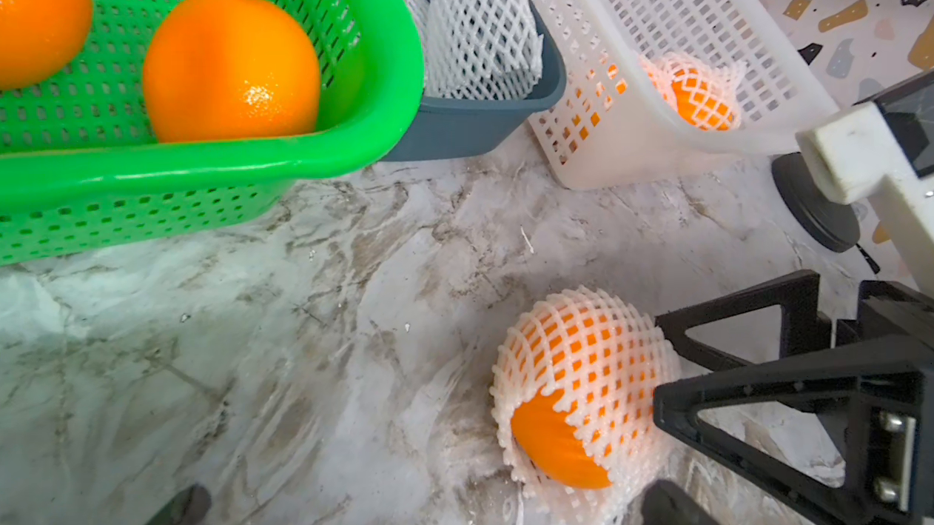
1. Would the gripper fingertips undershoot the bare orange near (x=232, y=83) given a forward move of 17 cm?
no
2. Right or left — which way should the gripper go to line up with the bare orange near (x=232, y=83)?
left
